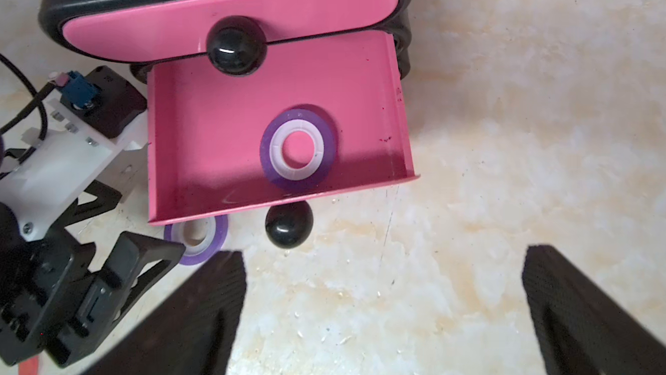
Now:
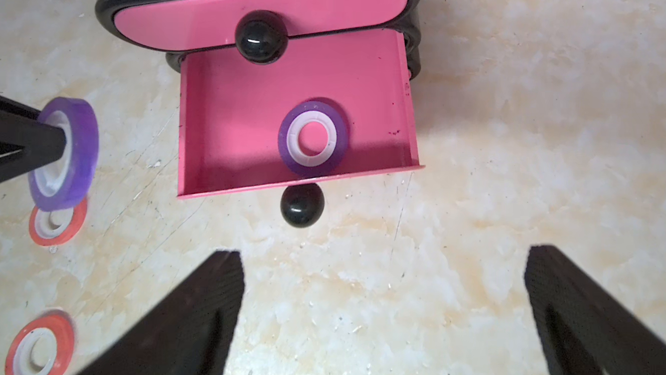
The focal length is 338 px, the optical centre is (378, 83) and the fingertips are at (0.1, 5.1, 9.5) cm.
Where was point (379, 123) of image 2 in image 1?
[369, 130]
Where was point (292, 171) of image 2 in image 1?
[276, 187]
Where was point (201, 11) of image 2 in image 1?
[166, 19]
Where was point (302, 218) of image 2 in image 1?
[289, 239]
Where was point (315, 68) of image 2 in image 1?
[299, 73]
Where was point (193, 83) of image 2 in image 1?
[162, 95]
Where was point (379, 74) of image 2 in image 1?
[367, 77]
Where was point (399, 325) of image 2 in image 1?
[390, 334]
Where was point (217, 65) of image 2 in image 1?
[189, 74]
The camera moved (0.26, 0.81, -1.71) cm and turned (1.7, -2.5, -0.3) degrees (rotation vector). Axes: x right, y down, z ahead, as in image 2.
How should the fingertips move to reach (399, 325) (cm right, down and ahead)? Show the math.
Same point in image 1: (390, 334)
Lens distortion: small
With the camera's turn undone = (390, 334) rotated by (-1.7, 2.5, 0.3) degrees = (404, 351)
Shift in y = 351 − 325 = 26 px
Pixels from centre = 351 − 83 = 268 px
Depth = (focal length × move down − pixels from centre × move ahead) ÷ shift = (338 × 0.81 − 268 × (-1.71)) ÷ 26 = (273.78 − (-458.28)) ÷ 26 = 732.06 ÷ 26 = 28.2 cm
Right of the camera ≈ 1.8 cm
Down from the camera ≈ 18.9 cm
From the fingertips = (right, down, depth) − fingertips = (1.8, 18.9, 28.2) − (0.1, 5.1, 9.5) = (1.7, 13.8, 18.7) cm
Between the fingers? no
